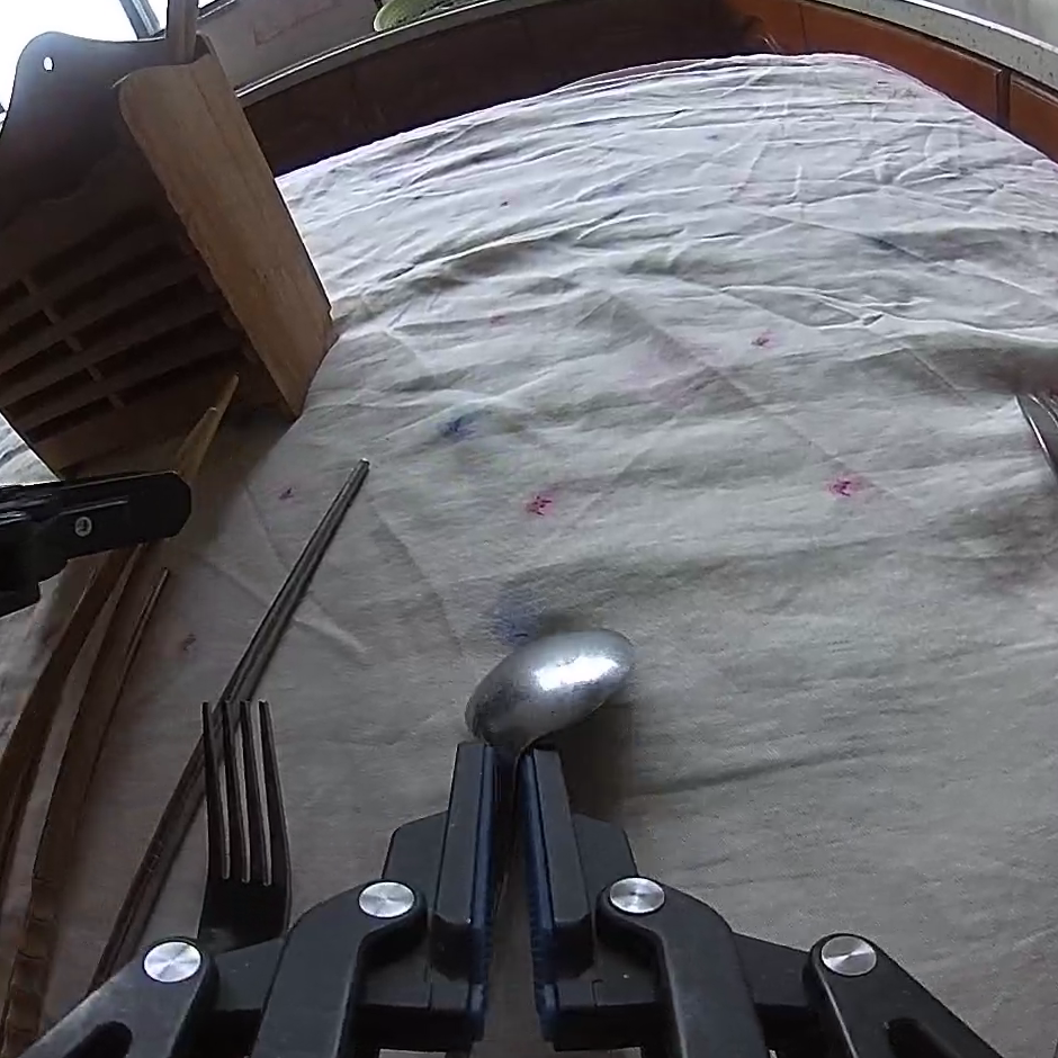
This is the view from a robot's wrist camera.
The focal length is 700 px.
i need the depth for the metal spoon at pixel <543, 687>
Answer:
About 12.9 centimetres.
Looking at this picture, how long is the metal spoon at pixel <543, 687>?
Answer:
It's 3.6 centimetres long.
